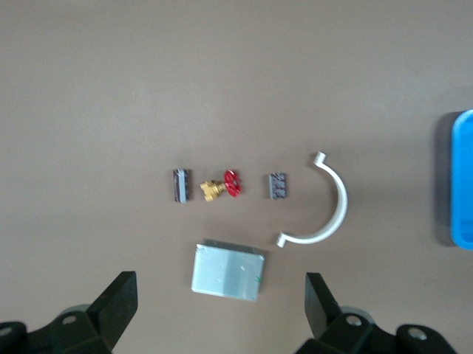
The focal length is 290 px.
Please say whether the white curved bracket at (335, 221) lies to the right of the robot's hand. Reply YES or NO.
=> YES
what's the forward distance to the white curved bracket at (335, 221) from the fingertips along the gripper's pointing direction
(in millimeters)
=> It's 381 mm.
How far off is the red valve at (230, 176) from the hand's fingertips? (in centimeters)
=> The gap is 38.5 cm.
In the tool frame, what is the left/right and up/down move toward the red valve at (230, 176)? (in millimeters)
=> Shift 5 mm left and 36 mm up.
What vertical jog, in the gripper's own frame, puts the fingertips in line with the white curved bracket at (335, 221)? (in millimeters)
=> Move the gripper 51 mm down.
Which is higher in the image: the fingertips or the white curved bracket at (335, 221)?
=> In the image, the white curved bracket at (335, 221) appears higher than the fingertips.
